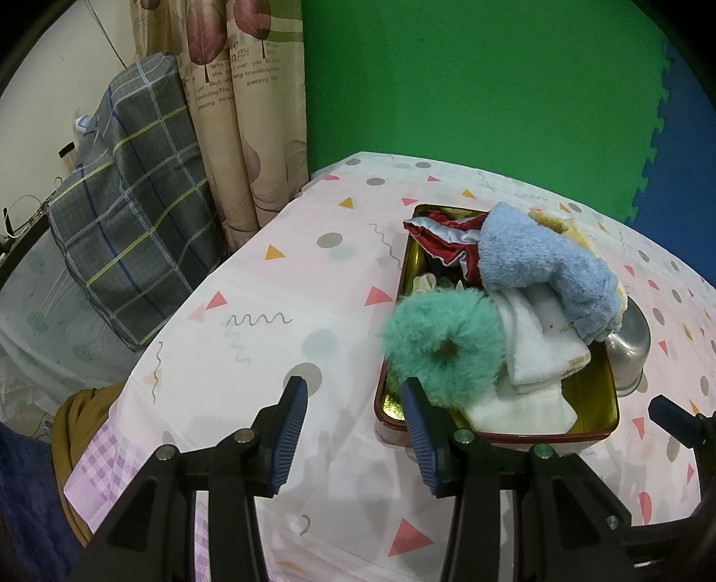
| distance from camera to pixel (225, 349) | 235 mm |
| camera-to-patterned tablecloth @ (278, 287) distance | 281 mm |
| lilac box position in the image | not in this picture |
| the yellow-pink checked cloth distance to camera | not in the image |
| fluffy teal scrunchie position in the image | (441, 345) |
| direct distance pixel (185, 127)–pixel (423, 151) | 578 mm |
| blue fuzzy sock pixel | (537, 264) |
